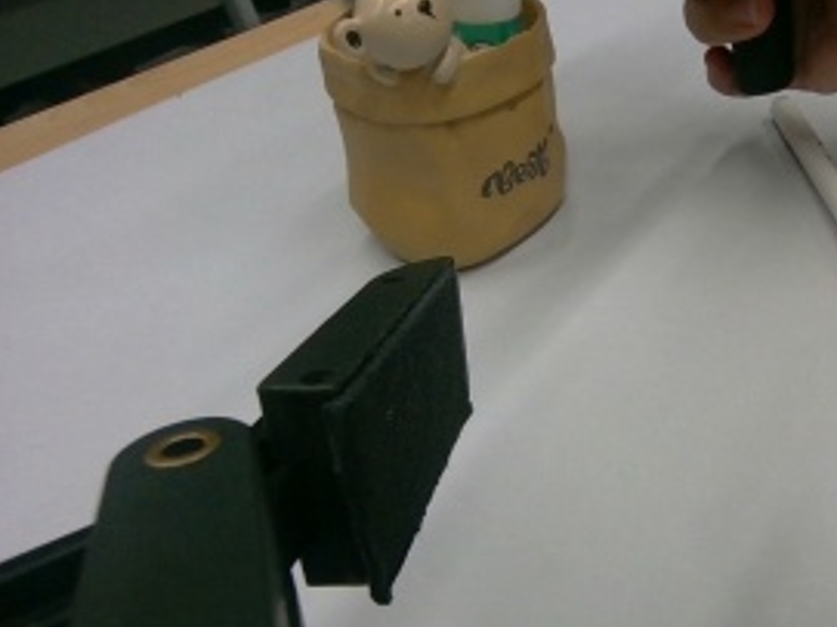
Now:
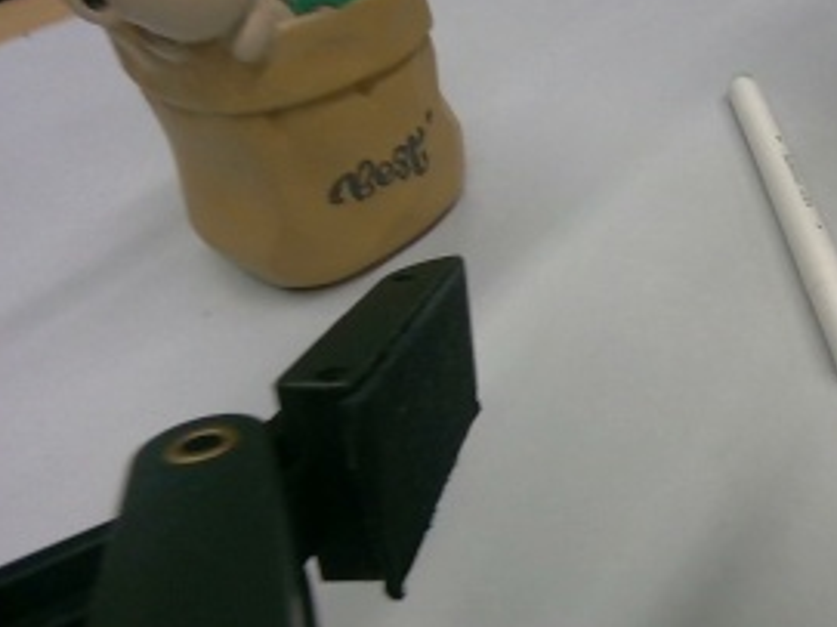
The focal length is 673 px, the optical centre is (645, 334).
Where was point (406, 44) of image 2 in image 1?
[539, 73]
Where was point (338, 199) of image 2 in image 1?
[487, 193]
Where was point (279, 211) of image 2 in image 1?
[444, 202]
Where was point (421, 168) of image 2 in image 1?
[544, 171]
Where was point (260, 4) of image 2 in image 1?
[452, 41]
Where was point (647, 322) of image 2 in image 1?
[730, 283]
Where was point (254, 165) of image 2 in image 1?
[431, 165]
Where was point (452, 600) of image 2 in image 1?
[610, 478]
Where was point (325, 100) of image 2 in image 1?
[487, 113]
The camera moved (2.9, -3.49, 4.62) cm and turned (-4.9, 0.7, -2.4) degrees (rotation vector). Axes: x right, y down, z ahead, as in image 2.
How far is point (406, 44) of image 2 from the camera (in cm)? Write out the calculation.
Match in image 1: (539, 73)
Lens distortion: small
With the camera's turn undone = (539, 73) rotated by (4.9, -0.7, 2.4) degrees = (539, -1)
Disparity in x = 539 - 406 = 133 px
Pixels from centre = 539 - 645 = -106 px
Depth = (focal length × move right - pixels from centre × move ahead) / disparity = (673 × 2.9 - (-106) × 4.62) / 133 = (1951.7 - (-489.72)) / 133 = 2441.42 / 133 = 18.4 cm
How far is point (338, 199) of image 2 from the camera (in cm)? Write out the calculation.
Match in image 1: (487, 193)
Lens distortion: small
With the camera's turn undone = (487, 193) rotated by (4.9, -0.7, 2.4) degrees = (482, 124)
Disparity in x = 482 - 338 = 144 px
Pixels from centre = 482 - 645 = -163 px
Depth = (focal length × move right - pixels from centre × move ahead) / disparity = (673 × 2.9 - (-163) × 4.62) / 144 = (1951.7 - (-753.06)) / 144 = 2704.76 / 144 = 18.8 cm
